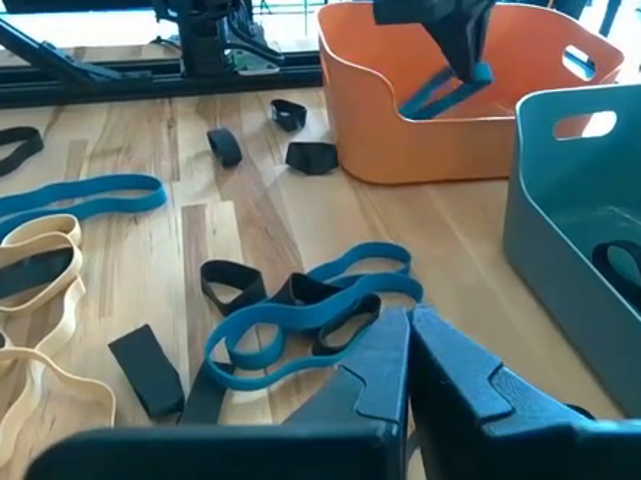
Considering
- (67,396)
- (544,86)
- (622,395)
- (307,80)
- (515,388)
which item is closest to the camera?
(515,388)

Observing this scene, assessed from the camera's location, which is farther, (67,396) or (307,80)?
(307,80)

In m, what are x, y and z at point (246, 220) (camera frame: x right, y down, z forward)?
(-0.061, -0.016, 0.408)

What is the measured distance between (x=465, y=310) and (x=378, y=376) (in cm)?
28.1

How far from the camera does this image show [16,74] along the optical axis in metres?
0.574

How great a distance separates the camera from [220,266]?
13.63 inches

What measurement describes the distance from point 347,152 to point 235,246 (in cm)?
13.9

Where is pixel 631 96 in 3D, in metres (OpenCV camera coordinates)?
(0.248, -0.115, 0.351)

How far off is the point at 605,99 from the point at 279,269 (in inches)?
11.32

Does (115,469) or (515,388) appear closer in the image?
(115,469)

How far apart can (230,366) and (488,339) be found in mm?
171

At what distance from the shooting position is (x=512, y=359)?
29.9cm

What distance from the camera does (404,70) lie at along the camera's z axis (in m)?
0.539

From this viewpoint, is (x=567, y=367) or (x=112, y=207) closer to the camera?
(x=567, y=367)

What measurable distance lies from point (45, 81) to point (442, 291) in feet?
1.687

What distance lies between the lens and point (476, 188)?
0.445 meters

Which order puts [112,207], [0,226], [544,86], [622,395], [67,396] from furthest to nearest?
[544,86]
[112,207]
[0,226]
[67,396]
[622,395]

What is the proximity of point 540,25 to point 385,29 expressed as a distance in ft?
0.569

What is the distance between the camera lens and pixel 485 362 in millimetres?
73

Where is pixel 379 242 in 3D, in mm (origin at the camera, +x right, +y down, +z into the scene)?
(50, 2, 387)

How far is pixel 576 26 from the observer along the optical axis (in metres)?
0.466

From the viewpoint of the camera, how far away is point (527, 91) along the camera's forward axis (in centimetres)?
53.8

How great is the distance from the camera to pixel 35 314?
1.062 ft
